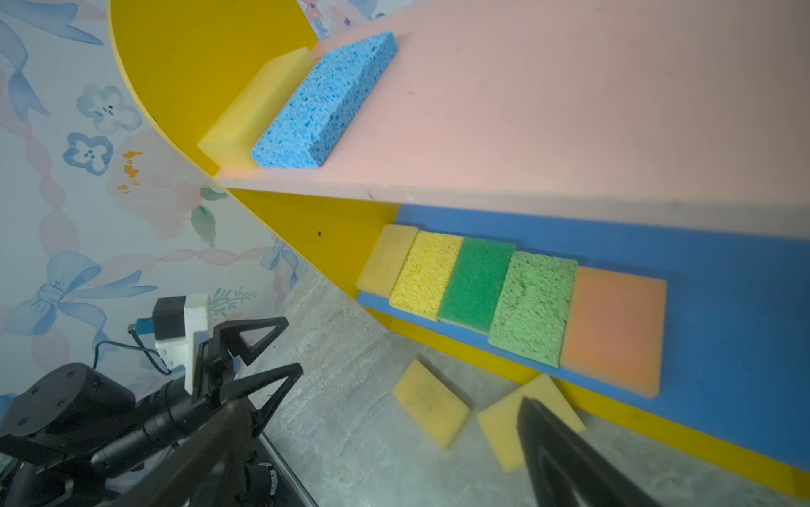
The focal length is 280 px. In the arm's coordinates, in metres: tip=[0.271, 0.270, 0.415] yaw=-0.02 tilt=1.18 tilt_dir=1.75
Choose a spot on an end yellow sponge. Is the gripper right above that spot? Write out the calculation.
End yellow sponge: pixel (420, 287)
Going straight down, the gripper lands at: (508, 470)
Error right in the image ≈ -0.052 m
Error up in the image ≈ 0.193 m
Image right, in the arm's axes = (cos(yaw), sin(yaw)) = (cos(-0.02), sin(-0.02)) = (1.000, -0.020)
Image up, in the arm's axes = (-sin(yaw), cos(yaw)) = (0.020, 1.000)
Move = error right × image right + error up × image up = -0.052 × (1.000, -0.020) + 0.193 × (0.020, 1.000) = (-0.048, 0.194) m
Target = tip + move = (0.271, 0.270) + (-0.048, 0.194) = (0.223, 0.464) m
Distance to move = √((-0.048)² + 0.194²) = 0.200 m
Lined up (within 0.02 m)? 0.200 ≥ 0.02, so no
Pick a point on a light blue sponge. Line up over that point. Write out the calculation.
Light blue sponge: pixel (296, 143)
Going straight down, the gripper lands at: (508, 470)
Error right in the image ≈ -0.052 m
Error up in the image ≈ 0.157 m
Image right, in the arm's axes = (cos(yaw), sin(yaw)) = (cos(-0.02), sin(-0.02)) = (1.000, -0.020)
Image up, in the arm's axes = (-sin(yaw), cos(yaw)) = (0.020, 1.000)
Move = error right × image right + error up × image up = -0.052 × (1.000, -0.020) + 0.157 × (0.020, 1.000) = (-0.049, 0.158) m
Target = tip + move = (0.271, 0.270) + (-0.049, 0.158) = (0.222, 0.428) m
Distance to move = √((-0.049)² + 0.158²) = 0.165 m
Lined up already (within 0.02 m)? 0.165 ≥ 0.02, so no
